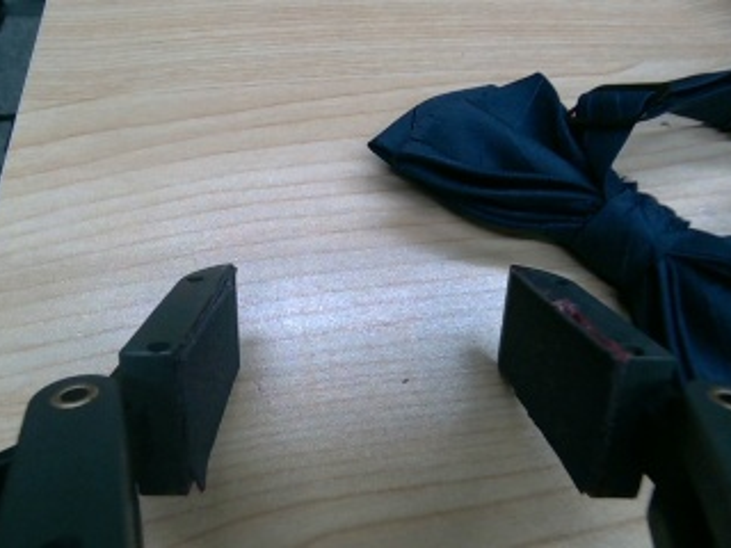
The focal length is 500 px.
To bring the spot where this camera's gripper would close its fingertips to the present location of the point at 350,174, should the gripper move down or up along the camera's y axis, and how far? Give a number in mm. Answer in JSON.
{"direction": "up", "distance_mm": 34}

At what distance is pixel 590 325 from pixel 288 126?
0.098m

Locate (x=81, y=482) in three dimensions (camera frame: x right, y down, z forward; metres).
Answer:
(-0.029, 0.021, 0.048)

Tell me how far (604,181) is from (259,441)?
9.6 cm

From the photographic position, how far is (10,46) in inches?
39.44

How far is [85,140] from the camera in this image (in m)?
0.131

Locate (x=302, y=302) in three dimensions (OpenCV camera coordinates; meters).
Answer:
(-0.015, 0.007, 0.114)

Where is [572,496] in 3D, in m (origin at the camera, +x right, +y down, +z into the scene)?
(0.040, 0.044, 0.100)

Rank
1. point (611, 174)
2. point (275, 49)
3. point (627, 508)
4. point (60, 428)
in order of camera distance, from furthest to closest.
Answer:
point (275, 49) → point (611, 174) → point (627, 508) → point (60, 428)

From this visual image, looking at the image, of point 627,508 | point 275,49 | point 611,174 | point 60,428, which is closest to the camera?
point 60,428

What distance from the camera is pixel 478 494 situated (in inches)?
3.87

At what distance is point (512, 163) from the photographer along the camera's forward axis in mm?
122

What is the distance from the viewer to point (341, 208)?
0.417 feet

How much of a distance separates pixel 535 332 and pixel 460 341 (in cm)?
3.0

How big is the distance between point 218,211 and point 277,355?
0.042 metres

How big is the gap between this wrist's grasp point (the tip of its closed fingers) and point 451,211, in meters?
0.036

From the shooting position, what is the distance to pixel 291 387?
10.5cm

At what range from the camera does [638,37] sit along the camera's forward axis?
6.64 inches

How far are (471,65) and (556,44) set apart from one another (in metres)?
0.031

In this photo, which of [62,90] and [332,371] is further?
[62,90]

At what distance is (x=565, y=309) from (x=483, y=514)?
4.5cm

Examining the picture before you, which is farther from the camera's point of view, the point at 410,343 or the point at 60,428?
the point at 410,343

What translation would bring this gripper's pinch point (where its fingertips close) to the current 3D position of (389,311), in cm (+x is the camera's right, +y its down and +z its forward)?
(0.5, 0.1, 0.1)

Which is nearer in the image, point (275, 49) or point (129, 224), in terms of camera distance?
point (129, 224)

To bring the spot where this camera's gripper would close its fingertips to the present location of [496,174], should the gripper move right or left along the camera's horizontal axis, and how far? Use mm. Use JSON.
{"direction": "right", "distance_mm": 31}

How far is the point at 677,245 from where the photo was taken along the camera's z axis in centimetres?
10.9

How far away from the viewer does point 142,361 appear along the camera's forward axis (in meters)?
0.063
